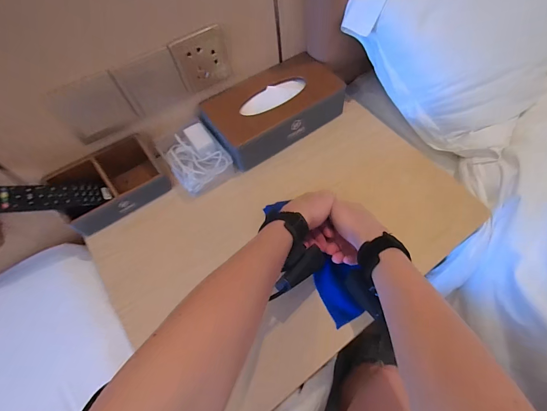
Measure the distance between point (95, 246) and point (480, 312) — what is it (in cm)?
67.1

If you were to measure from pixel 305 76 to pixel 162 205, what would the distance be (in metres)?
0.34

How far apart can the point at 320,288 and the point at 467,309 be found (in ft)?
1.10

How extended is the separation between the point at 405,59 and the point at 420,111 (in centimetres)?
9.9

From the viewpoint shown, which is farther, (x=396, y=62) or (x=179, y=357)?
(x=396, y=62)

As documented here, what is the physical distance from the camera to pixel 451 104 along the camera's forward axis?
0.54 m

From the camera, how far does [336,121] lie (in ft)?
1.93

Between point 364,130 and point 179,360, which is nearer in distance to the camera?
point 179,360

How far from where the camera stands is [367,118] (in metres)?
0.58

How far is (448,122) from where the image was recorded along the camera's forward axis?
1.825 ft

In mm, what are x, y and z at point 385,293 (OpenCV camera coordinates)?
(118, 91, 311)

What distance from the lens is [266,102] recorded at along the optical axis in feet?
1.81

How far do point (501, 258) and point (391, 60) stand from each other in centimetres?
39.8

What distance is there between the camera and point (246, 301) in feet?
0.85

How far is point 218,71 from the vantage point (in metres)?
0.53

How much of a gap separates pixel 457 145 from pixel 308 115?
297mm

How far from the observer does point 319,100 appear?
1.769 feet

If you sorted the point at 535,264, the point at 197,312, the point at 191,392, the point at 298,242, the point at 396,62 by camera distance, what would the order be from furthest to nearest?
the point at 396,62 → the point at 535,264 → the point at 298,242 → the point at 197,312 → the point at 191,392

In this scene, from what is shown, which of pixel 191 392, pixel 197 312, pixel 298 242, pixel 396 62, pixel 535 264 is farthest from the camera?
pixel 396 62

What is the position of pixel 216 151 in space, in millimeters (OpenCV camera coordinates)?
(-96, -93, 541)

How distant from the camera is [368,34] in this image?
52.4 centimetres

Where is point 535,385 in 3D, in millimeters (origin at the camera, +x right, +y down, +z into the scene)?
(474, 325, 513)

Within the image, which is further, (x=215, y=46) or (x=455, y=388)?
(x=215, y=46)
